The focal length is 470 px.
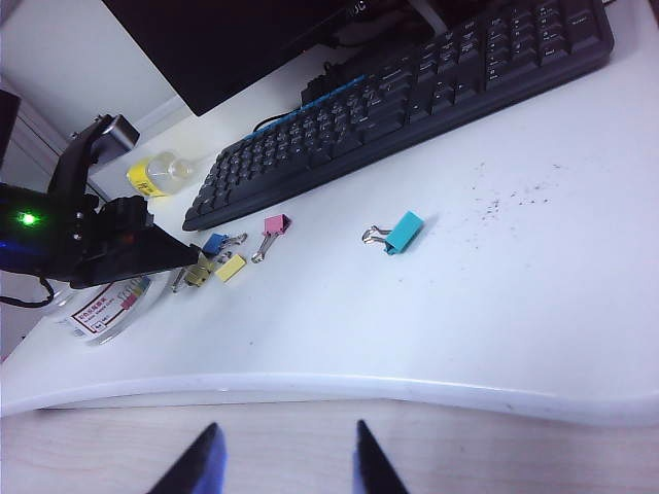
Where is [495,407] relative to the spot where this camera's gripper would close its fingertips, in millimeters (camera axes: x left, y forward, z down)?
(-75, 97, 29)

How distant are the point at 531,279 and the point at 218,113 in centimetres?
62.2

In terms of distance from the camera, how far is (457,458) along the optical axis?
9.27 inches

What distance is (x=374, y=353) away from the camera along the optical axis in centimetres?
24.1

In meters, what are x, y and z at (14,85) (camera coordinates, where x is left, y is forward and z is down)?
(0.580, 0.847, -0.289)

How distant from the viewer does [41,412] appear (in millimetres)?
563

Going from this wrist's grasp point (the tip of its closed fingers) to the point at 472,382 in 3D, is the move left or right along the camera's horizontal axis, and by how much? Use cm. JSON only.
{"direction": "right", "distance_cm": 6.6}

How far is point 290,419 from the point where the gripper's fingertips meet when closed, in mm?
240

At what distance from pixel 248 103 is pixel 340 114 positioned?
0.957 feet

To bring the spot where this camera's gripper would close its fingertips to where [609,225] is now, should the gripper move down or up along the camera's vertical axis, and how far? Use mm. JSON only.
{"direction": "up", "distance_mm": 46}

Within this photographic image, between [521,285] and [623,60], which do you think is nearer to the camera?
[521,285]

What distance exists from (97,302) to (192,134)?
0.417 meters

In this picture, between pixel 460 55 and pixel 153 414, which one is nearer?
pixel 460 55

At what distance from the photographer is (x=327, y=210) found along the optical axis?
0.390 m

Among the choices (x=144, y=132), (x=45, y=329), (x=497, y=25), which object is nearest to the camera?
(x=497, y=25)

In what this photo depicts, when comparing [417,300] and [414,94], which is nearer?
[417,300]

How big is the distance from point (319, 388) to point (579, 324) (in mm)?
133

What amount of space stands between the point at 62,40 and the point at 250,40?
0.420 m

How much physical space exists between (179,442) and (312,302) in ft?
0.578

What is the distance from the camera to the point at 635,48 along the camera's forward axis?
0.998ft

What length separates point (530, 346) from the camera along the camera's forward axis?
19.3 centimetres

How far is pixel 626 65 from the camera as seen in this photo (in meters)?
0.297

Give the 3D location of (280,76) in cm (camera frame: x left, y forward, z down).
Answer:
(7.6, 65.4, -23.5)

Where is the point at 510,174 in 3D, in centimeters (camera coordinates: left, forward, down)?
(-10.5, 28.3, -4.3)

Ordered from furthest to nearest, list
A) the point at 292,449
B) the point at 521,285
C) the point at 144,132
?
the point at 144,132 → the point at 292,449 → the point at 521,285

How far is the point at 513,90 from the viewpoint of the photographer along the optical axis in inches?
12.89

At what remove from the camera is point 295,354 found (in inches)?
10.89
